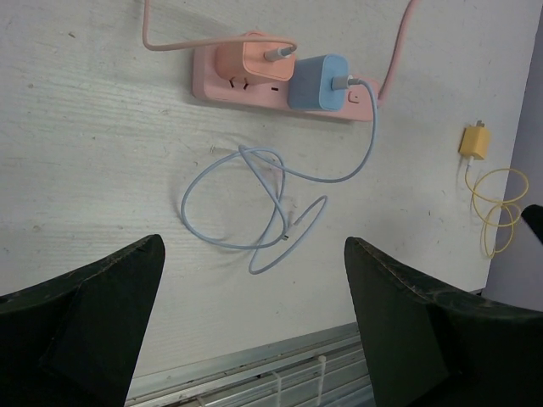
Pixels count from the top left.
Determine how far the end effector tips are from the blue plug seen at <311, 92>. Give it in cm.
Answer:
16.4
